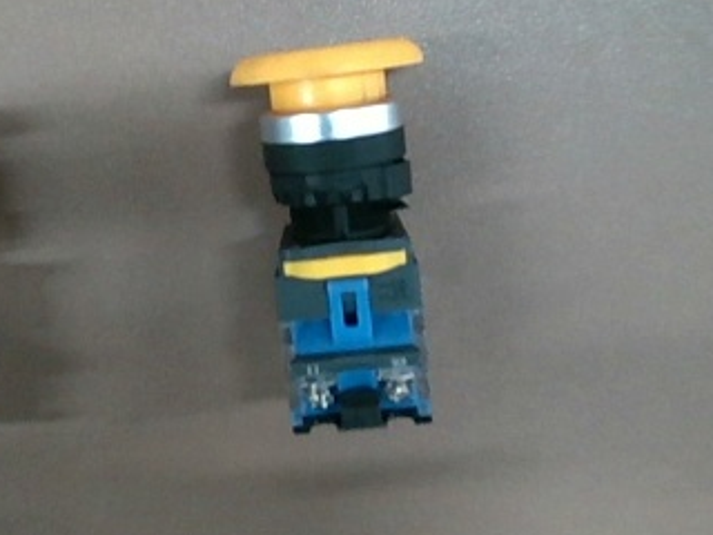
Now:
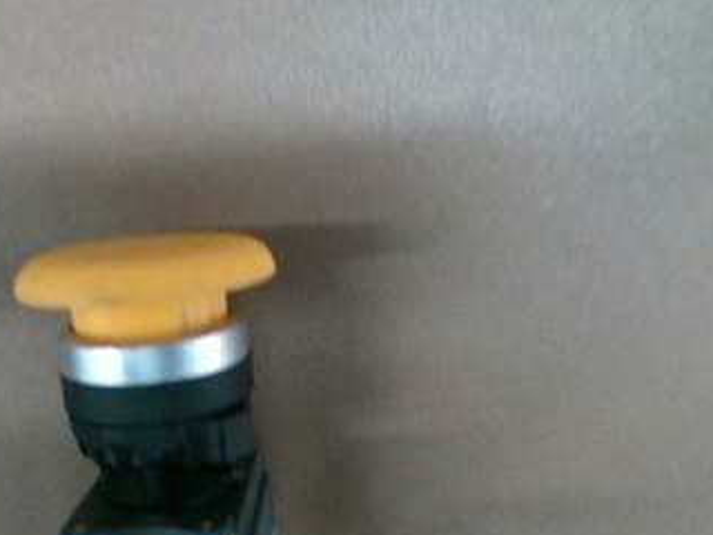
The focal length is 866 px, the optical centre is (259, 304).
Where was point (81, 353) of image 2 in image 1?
[284, 121]
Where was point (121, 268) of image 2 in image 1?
[316, 55]
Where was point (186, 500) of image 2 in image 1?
[363, 229]
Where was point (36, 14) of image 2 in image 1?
out of view
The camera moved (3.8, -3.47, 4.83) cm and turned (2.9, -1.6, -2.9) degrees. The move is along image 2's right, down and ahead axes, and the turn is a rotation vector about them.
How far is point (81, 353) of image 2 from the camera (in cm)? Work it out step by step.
In image 1: (284, 121)
Lens distortion: small
Corrected for the turn = (284, 121) rotated by (-2.9, 1.6, 2.9) degrees = (316, 168)
Disparity in x = 316 - 81 = 235 px
Pixels from centre = 316 - 259 = 57 px
Depth = (focal length * move right - pixels from centre * move ahead) / disparity = (866 * 3.8 - 57 * 4.83) / 235 = (3290.8 - 275.31) / 235 = 3015.49 / 235 = 12.8 cm
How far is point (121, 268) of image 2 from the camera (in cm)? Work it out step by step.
In image 1: (316, 55)
Lens distortion: small
Corrected for the turn = (316, 55) rotated by (-2.9, 1.6, 2.9) degrees = (351, 105)
Disparity in x = 351 - 121 = 230 px
Pixels from centre = 351 - 259 = 92 px
Depth = (focal length * move right - pixels from centre * move ahead) / disparity = (866 * 3.8 - 92 * 4.83) / 230 = (3290.8 - 444.36) / 230 = 2846.44 / 230 = 12.4 cm
